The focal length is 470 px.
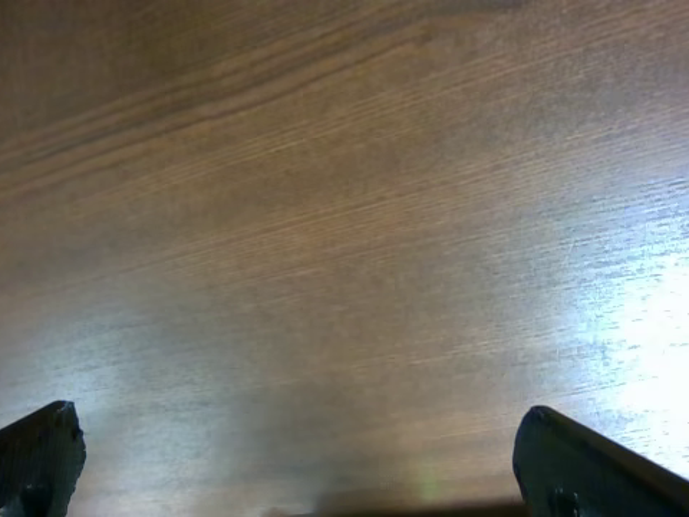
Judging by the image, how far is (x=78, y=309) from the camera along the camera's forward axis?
329 mm

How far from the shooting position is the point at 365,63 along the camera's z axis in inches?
9.80

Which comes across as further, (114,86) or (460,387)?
(460,387)

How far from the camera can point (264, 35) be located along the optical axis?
0.250 meters

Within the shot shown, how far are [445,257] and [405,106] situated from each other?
0.089 metres

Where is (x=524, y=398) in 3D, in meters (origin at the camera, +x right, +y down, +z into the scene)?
(0.112, 0.088, 0.305)

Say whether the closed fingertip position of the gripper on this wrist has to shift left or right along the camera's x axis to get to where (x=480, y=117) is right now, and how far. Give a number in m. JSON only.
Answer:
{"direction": "right", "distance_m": 0.080}

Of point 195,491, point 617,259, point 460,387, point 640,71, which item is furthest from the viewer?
point 195,491

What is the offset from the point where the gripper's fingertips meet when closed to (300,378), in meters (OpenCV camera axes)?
(-0.021, 0.049, 0.228)

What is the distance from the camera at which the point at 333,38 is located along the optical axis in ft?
0.809

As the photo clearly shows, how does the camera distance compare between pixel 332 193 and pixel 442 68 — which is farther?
pixel 332 193

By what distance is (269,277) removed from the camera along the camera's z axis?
0.299m

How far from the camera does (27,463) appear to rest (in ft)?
0.235

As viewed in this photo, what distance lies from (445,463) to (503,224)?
173mm

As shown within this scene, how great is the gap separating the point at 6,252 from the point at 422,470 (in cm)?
34.2

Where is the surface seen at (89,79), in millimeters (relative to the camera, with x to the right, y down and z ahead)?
(-156, -110, 270)

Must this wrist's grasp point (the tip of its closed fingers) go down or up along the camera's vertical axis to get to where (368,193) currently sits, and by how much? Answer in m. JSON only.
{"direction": "up", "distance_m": 0.072}

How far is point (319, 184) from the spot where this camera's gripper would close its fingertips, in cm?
19.6

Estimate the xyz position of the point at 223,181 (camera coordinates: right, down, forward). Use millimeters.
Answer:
(-75, -47, 281)

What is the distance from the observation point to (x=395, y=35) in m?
0.243

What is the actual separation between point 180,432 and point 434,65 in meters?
0.315

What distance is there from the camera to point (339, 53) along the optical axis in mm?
249

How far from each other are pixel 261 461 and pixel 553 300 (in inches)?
9.35

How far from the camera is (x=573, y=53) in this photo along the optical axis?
237mm

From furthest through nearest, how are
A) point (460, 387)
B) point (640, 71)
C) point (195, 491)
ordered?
point (195, 491), point (460, 387), point (640, 71)

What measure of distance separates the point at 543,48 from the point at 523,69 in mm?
13

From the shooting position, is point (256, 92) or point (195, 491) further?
point (195, 491)
